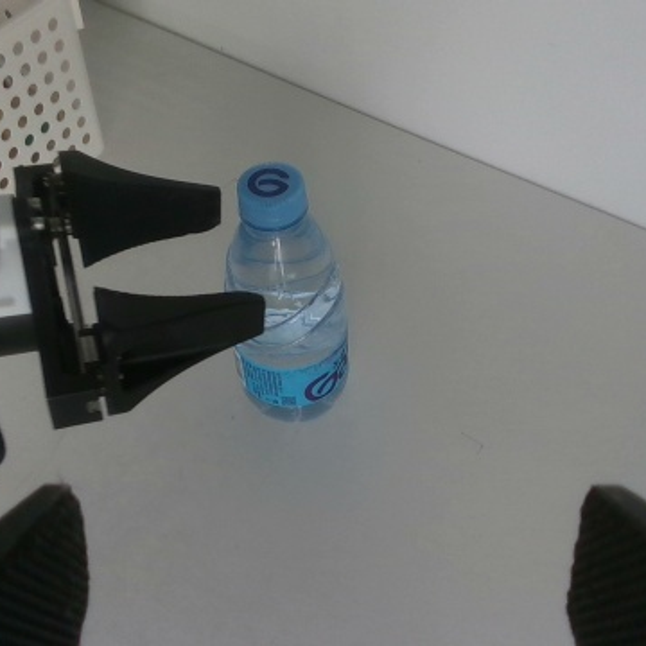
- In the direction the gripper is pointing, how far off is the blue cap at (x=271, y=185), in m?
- Around 0.275 m
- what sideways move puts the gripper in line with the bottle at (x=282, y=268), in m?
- 0.011 m left
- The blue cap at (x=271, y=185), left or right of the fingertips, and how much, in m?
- 0.016 m left
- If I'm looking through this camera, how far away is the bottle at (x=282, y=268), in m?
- Around 0.396 m
